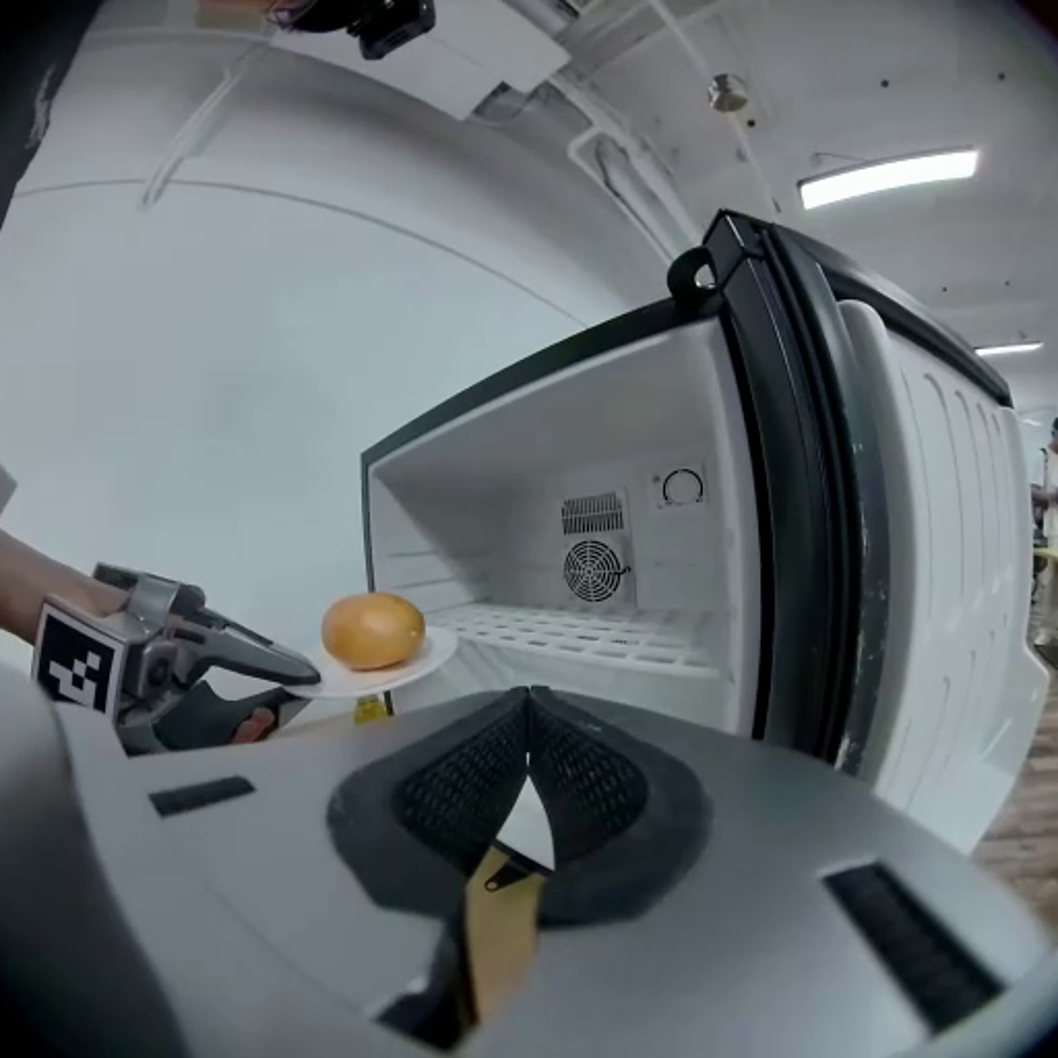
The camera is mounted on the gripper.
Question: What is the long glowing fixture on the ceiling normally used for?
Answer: It is used to light up the room.

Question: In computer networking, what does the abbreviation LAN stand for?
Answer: Local area network

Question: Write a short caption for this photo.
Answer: A gripper holds a plate with a round orange fruit beside an open, empty fridge.

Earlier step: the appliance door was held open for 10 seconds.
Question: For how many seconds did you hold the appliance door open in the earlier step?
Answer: 10 seconds

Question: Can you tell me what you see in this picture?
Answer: A hand-held gripper is holding a white plate with a rounded orange item on it, next to an open appliance with a white interior and a dark door frame.

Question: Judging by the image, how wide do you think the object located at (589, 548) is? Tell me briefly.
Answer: 3.3 inches or so.

